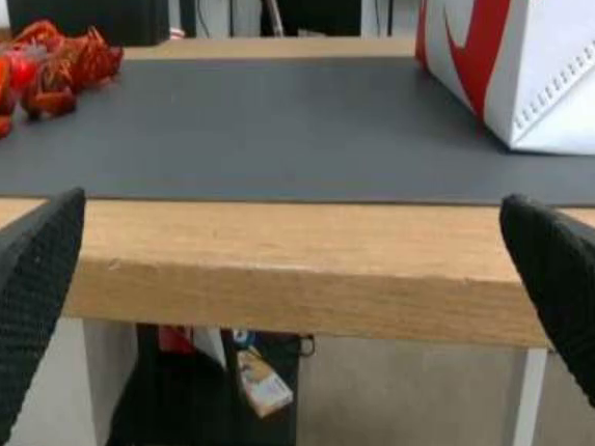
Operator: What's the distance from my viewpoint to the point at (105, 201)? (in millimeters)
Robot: The depth at the point at (105, 201) is 240 mm.
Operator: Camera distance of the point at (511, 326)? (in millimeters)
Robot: The point at (511, 326) appears at a camera distance of 184 mm.
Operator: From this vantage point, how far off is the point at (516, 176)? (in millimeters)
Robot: Seen from the camera, the point at (516, 176) lies at a depth of 265 mm.
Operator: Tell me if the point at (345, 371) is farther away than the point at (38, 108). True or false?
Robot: True.
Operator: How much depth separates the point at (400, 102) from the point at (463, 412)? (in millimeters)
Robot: The camera's distance to the point at (463, 412) is greater than its distance to the point at (400, 102) by 977 mm.
